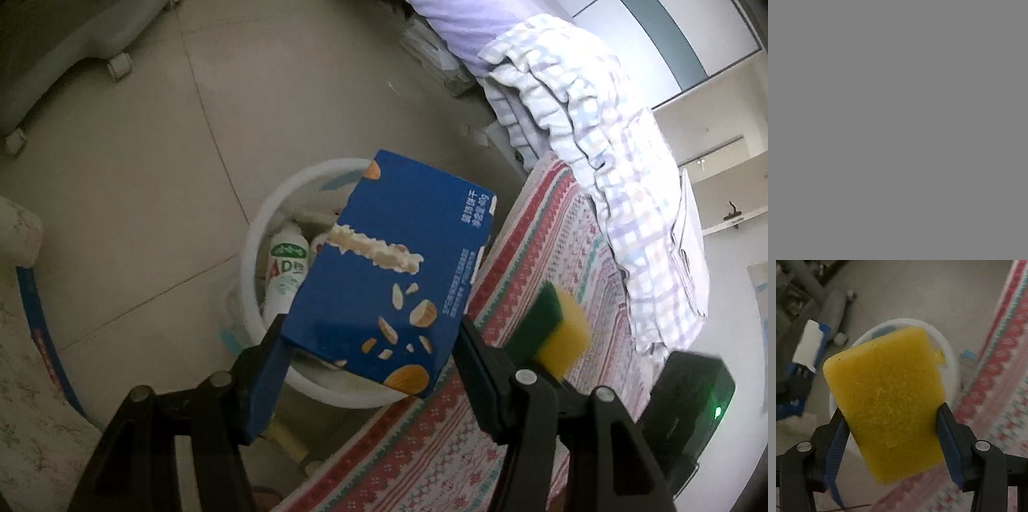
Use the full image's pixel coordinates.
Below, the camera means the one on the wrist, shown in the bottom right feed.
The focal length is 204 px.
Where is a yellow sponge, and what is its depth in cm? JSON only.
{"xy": [889, 404], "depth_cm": 9.9}
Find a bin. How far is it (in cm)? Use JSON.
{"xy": [945, 352], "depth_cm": 21.2}
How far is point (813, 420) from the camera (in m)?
0.613
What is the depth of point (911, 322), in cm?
25.8
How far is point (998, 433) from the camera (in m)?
0.135
